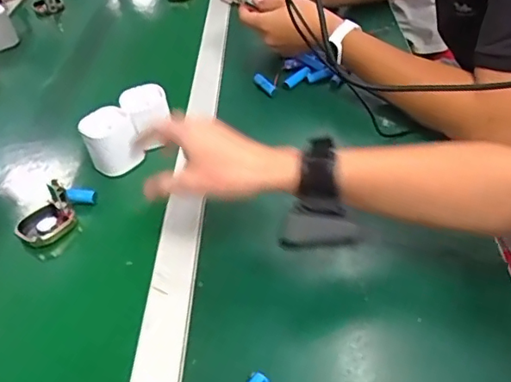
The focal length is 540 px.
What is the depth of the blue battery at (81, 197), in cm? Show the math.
Opposite edges: (66, 194), (97, 196)
Physical size ≈ 3.5 cm
Size in the image = √((97 − 66)² + (196 − 194)²) = 31 px
Depth = focal length × physical size / size in the image = 540 × 3.5 / 31 = 61.0 cm
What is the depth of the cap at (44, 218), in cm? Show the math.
Opposite edges: (64, 187), (23, 242)
Physical size ≈ 7.5 cm
Size in the image = √((64 − 23)² + (242 − 187)²) = 69 px
Depth = focal length × physical size / size in the image = 540 × 7.5 / 69 = 58.7 cm
